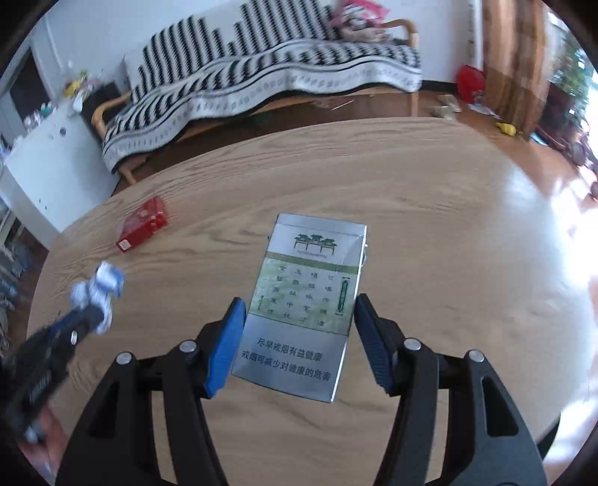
- depth of the spot at pixel (141, 249): 0.275 meters.
- the spot at pixel (490, 320) camera depth: 0.151 meters.
- the spot at pixel (240, 392) camera depth: 0.161 meters.
- farther from lens, the spot at pixel (317, 410) or the spot at pixel (202, 267): The spot at pixel (202, 267).
- camera depth of the spot at pixel (381, 353): 0.077 meters.
